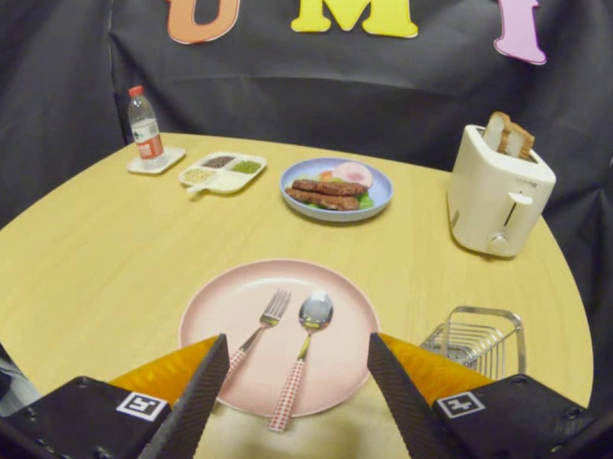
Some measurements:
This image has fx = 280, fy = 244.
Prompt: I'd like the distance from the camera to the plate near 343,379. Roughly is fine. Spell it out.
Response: Nine inches.

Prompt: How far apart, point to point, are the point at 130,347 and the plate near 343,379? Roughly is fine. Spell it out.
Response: Nine inches.

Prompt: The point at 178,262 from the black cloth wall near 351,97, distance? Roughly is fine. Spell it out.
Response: Twenty-five inches.

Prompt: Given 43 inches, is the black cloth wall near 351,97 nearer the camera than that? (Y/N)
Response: Y.

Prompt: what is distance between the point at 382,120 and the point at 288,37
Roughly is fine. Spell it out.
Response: Fifteen inches.

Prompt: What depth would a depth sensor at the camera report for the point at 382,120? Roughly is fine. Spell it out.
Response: Twenty-seven inches.

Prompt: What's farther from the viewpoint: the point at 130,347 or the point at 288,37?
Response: The point at 288,37.

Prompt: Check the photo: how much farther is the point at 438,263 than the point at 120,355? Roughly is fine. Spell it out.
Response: Six inches.

